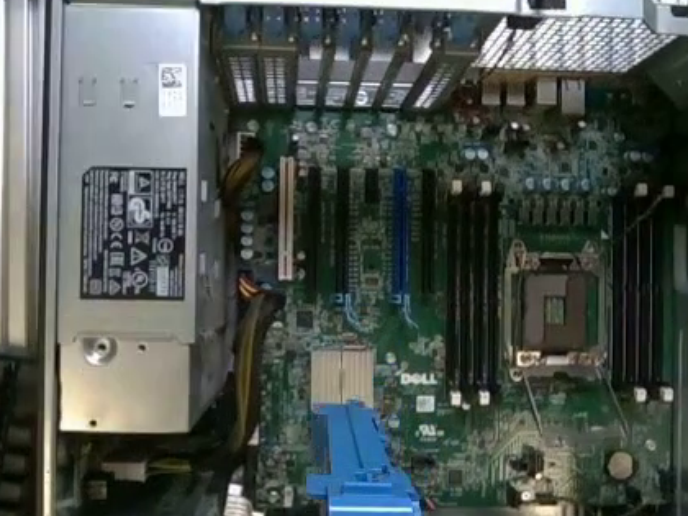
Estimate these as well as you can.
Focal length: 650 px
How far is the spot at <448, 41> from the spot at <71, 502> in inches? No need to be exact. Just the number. 12
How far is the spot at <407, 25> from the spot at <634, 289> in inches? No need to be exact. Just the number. 11
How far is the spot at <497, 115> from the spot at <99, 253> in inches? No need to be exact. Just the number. 12
